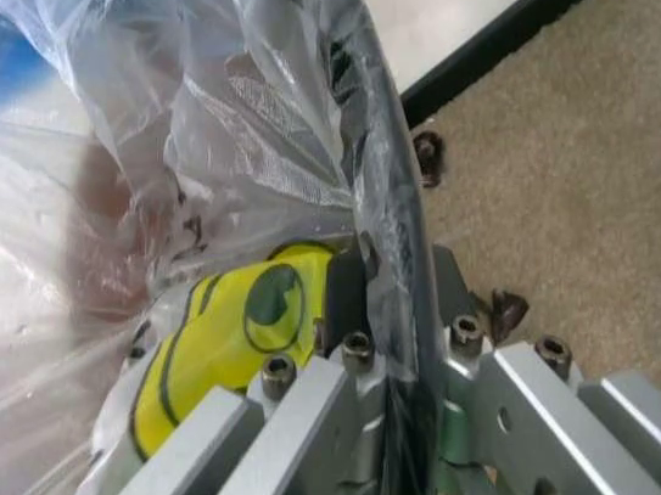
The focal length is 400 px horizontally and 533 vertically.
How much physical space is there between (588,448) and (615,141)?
1.388 feet

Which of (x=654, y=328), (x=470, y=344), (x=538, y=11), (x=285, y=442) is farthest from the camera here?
(x=538, y=11)

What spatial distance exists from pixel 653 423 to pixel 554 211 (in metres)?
0.390

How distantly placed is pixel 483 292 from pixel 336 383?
15.30 inches

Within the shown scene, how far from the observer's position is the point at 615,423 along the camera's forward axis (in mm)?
71

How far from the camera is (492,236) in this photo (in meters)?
0.439

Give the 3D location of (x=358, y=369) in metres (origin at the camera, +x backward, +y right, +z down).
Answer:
(-0.091, 0.006, 0.021)

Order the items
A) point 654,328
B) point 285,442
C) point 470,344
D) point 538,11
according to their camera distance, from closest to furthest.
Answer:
point 285,442 → point 470,344 → point 654,328 → point 538,11

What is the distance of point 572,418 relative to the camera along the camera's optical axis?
2.57 inches

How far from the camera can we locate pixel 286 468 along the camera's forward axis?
0.062 metres

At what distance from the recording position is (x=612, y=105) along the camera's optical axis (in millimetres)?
396

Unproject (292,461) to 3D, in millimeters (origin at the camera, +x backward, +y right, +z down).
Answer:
(-63, -6, 26)

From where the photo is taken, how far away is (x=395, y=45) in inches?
17.22

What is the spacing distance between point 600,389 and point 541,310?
0.357 meters

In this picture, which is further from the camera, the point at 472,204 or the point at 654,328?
the point at 472,204

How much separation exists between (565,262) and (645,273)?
6.5 centimetres

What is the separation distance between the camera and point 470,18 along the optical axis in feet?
1.399

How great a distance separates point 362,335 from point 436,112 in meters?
0.460

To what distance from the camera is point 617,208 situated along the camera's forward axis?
37.4 centimetres

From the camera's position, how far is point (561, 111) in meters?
0.424

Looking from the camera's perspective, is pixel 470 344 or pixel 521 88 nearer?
pixel 470 344

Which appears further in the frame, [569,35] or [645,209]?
[569,35]

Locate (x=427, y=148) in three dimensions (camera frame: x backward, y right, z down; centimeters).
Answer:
(-50.8, 12.6, -9.5)
